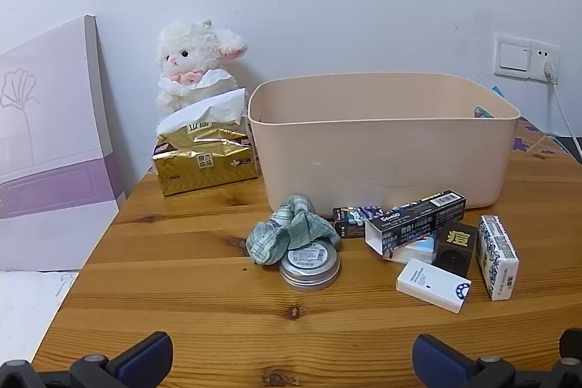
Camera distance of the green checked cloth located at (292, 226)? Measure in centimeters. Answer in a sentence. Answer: The range from the camera to the green checked cloth located at (292, 226) is 31.4 cm.
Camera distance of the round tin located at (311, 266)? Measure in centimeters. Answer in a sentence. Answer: The range from the camera to the round tin located at (311, 266) is 31.4 cm.
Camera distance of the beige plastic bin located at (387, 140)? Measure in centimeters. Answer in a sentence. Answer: The range from the camera to the beige plastic bin located at (387, 140) is 32.0 cm.
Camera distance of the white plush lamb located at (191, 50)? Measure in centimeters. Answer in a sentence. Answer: The range from the camera to the white plush lamb located at (191, 50) is 51.2 cm.
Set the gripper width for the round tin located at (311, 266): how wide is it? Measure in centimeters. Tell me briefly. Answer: The round tin located at (311, 266) is roughly 5.2 cm across.
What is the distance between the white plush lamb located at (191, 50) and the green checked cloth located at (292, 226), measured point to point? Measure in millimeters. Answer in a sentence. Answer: From the white plush lamb located at (191, 50) to the green checked cloth located at (292, 226) it is 396 mm.
